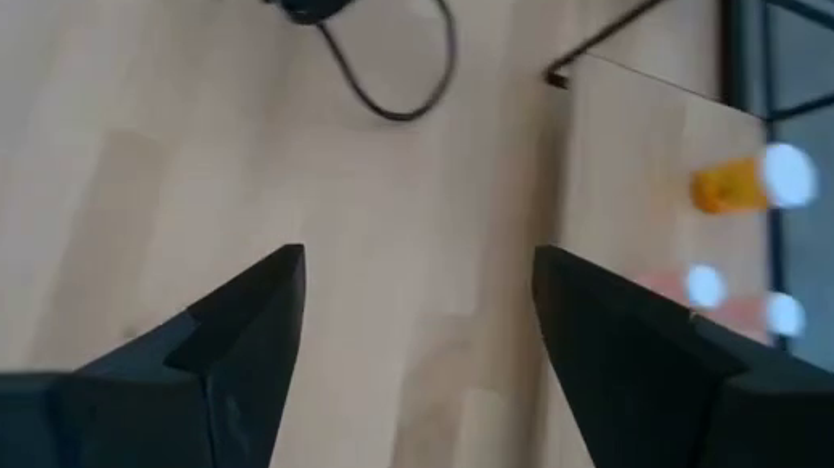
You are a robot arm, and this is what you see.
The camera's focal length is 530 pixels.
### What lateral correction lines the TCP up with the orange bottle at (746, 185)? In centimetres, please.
right by 27.1

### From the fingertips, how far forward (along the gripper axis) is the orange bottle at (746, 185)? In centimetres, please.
26.9

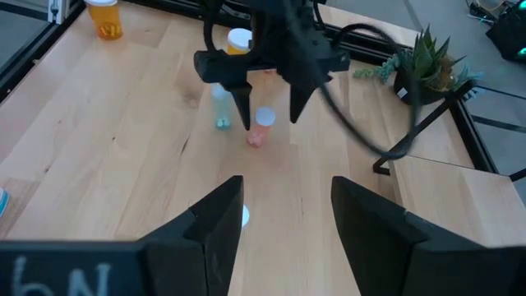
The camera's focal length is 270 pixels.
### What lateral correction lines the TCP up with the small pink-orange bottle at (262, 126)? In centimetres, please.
left by 1.2

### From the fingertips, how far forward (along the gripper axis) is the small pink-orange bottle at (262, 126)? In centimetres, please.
22.3

